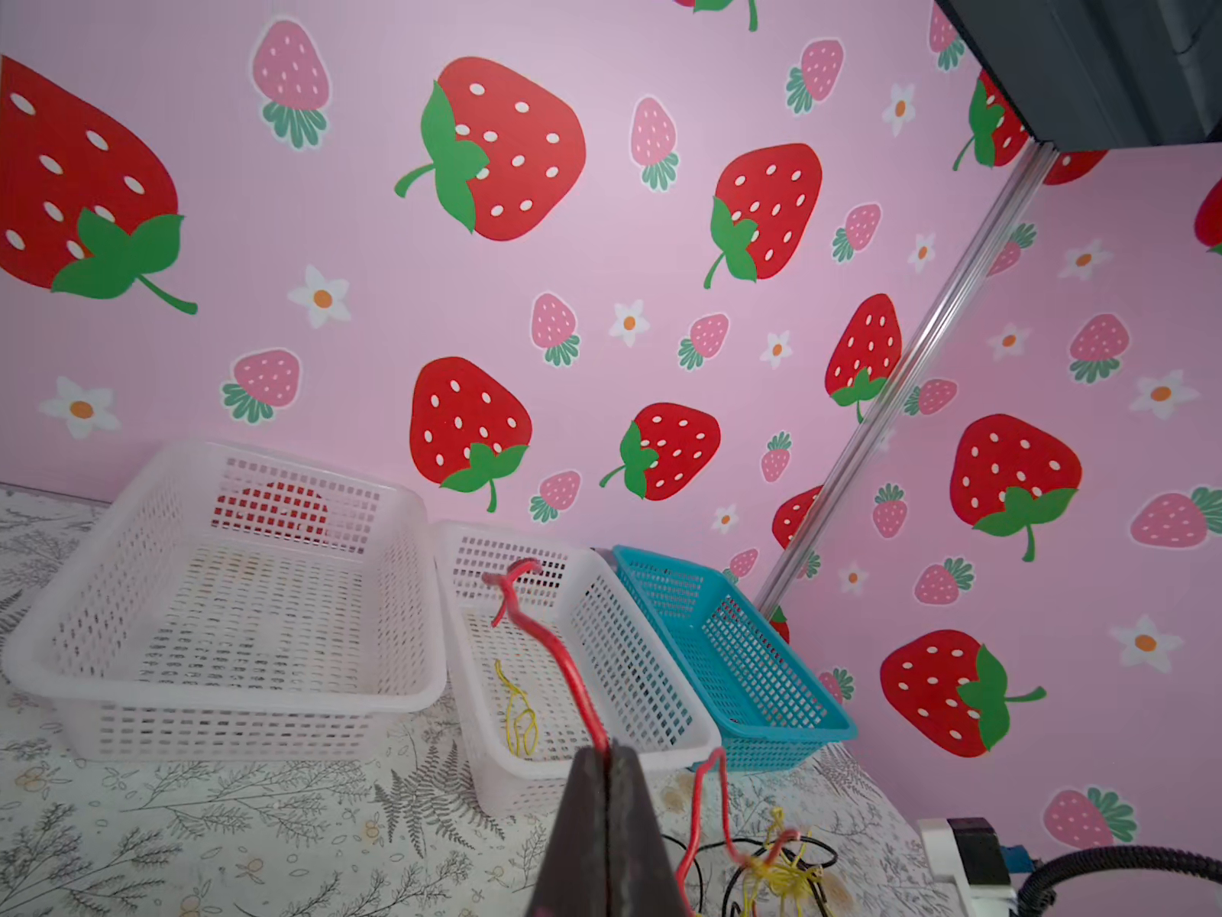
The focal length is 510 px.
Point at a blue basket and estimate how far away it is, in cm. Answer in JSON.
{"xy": [768, 701], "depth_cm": 78.2}
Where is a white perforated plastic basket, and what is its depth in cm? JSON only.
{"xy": [234, 625], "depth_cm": 50.0}
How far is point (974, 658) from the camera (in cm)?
77.3
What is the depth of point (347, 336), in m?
0.615
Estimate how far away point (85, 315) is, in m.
0.517
